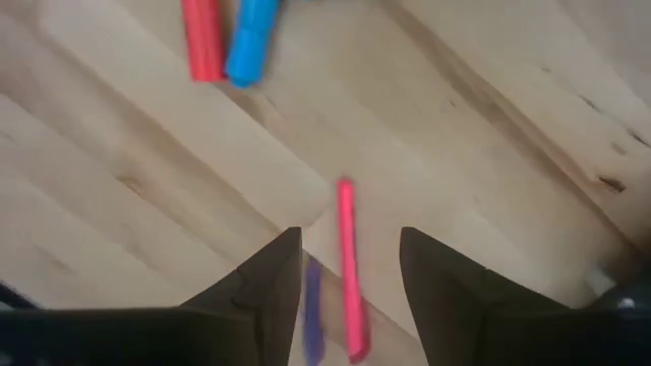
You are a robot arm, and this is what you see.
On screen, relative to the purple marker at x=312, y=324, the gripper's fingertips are higher.
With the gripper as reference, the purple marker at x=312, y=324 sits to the left.
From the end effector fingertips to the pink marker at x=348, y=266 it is 111 mm.
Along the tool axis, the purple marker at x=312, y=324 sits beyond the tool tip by 94 mm.
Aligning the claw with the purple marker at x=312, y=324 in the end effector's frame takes 18 mm to the left and 125 mm down.
